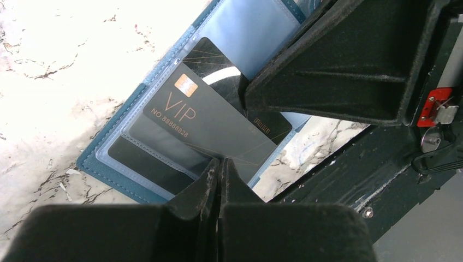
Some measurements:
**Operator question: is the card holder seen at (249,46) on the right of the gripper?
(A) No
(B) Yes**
(B) Yes

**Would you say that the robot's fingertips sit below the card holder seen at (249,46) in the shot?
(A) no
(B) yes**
(B) yes

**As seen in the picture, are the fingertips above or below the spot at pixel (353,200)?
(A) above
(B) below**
(A) above

